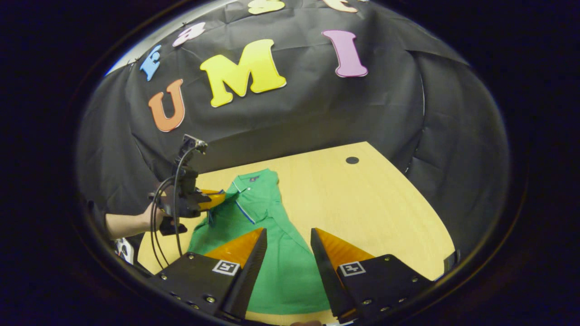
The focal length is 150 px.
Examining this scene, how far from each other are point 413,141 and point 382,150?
0.238 meters

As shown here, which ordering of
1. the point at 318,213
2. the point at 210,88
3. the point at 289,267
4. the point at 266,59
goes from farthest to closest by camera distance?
the point at 210,88, the point at 266,59, the point at 318,213, the point at 289,267

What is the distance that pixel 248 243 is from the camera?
0.358ft

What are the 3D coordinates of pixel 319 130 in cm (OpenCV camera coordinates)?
(12.6, -18.6, 61.9)

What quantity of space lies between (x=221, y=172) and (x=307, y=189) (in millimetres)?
481

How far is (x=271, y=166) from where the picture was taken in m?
0.647

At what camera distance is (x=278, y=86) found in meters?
0.499

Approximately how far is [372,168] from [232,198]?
1.724 feet

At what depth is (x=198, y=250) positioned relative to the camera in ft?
0.960

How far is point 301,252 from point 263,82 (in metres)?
0.659

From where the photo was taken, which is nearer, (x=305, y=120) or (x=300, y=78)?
(x=300, y=78)

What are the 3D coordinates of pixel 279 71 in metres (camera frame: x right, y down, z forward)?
(-0.044, -0.433, 0.458)

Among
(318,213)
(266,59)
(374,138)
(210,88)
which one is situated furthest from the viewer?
(374,138)

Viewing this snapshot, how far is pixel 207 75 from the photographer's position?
1.476ft

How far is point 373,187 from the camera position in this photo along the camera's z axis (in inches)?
15.61

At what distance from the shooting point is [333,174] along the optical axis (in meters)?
0.504

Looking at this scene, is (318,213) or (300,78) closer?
(318,213)

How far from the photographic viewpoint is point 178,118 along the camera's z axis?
0.548 meters

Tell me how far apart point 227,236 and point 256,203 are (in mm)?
155

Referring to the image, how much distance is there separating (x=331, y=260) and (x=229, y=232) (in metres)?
0.369

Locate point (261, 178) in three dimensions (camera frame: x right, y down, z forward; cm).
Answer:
(-11.4, 5.1, 55.7)

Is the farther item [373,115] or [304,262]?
[373,115]

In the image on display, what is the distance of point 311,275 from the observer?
0.708 ft
